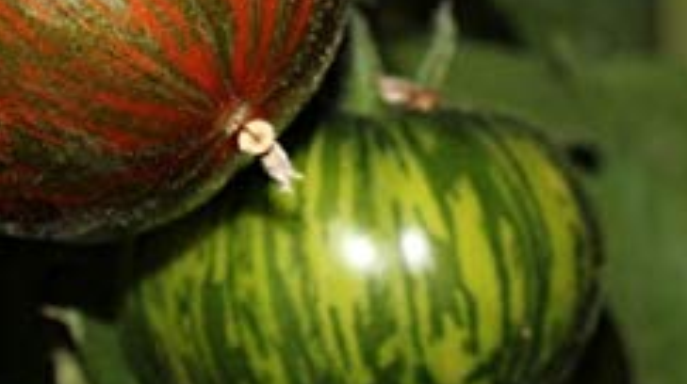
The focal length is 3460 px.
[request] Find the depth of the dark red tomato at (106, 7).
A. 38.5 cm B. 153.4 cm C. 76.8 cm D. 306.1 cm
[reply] A. 38.5 cm
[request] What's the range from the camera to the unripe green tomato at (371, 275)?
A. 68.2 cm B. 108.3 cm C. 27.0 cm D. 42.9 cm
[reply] D. 42.9 cm
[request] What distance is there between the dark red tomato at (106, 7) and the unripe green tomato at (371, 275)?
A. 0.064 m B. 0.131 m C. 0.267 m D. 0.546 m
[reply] A. 0.064 m
